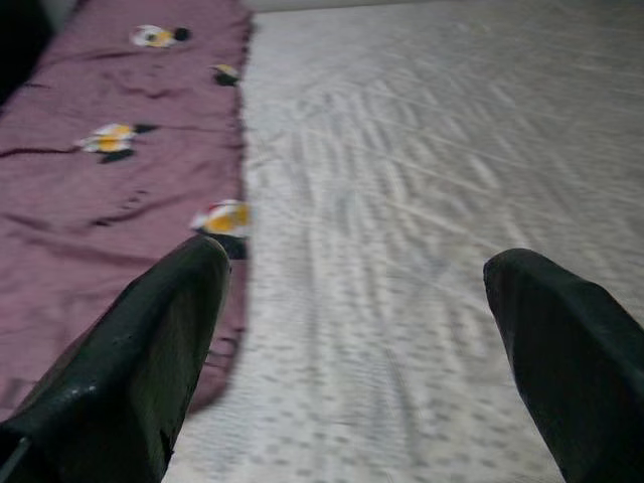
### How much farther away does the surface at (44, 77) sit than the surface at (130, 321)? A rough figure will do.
840 mm behind.

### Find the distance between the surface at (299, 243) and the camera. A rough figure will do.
Maybe 539 mm.

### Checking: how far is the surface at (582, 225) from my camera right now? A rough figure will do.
533 mm, roughly.

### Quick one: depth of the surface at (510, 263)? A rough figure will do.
93 mm or so.

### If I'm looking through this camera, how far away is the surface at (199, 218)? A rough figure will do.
The camera is 549 mm from the surface at (199, 218).

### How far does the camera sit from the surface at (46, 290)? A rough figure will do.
It's about 475 mm away.

